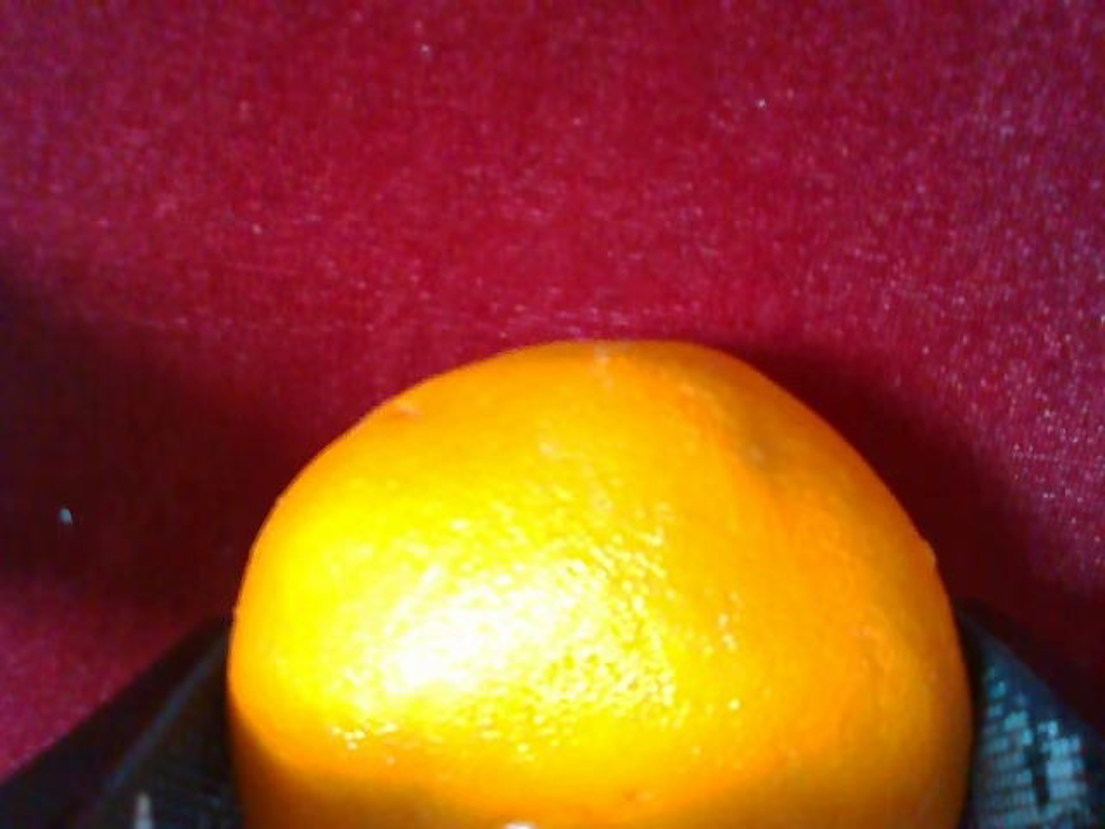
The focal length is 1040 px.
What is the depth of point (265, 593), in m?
0.098
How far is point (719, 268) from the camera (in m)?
0.130
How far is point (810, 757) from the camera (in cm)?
8.4
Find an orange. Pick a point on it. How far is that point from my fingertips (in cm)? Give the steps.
Where the fingertips would meet: at (589, 688), depth ≈ 12.0 cm
Orange: at (596, 588), depth ≈ 8.6 cm
Ahead = object depth − fingertip depth = 8.6 − 12.0 = -3.4 cm
Right of the fingertips ≈ -0.1 cm
Down from the fingertips ≈ -1.7 cm
Distance = √(ahead² + right² + down²) = √((-3.4)² + (-0.1)² + (-1.7)²) = 3.8 cm
